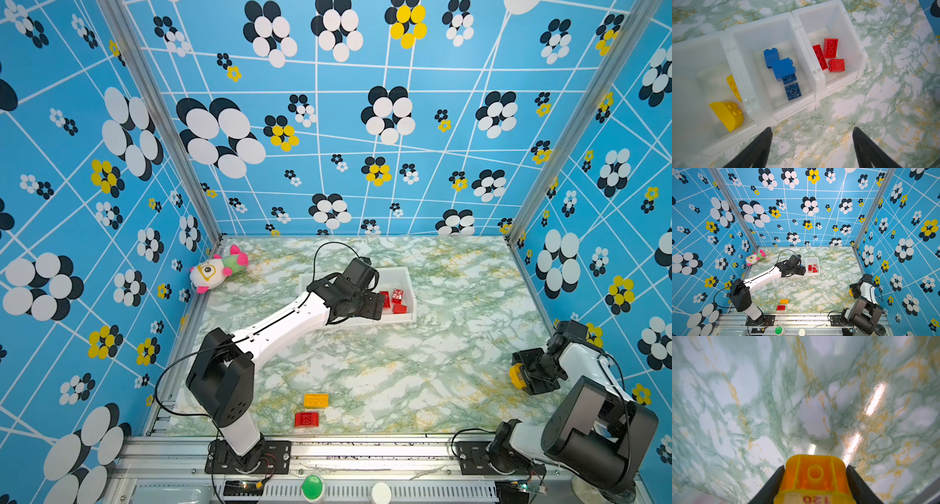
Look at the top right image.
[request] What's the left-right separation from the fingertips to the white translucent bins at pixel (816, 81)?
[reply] right by 1.2cm
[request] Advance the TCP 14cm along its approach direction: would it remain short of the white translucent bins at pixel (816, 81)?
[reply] no
